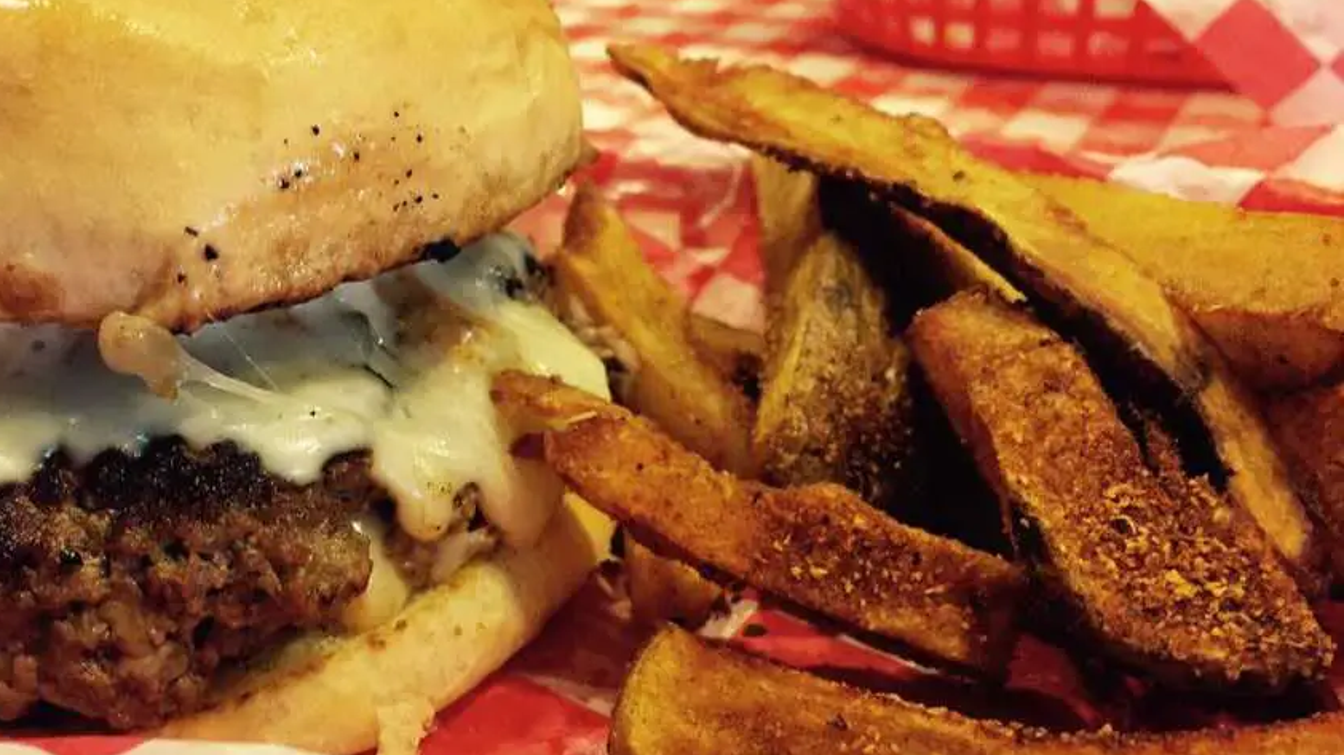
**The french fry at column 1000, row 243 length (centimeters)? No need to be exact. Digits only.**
11

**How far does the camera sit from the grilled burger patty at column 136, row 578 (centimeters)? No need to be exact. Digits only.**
30

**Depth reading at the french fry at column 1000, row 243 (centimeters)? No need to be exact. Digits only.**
31

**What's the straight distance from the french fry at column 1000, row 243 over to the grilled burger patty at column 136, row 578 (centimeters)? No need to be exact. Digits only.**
12

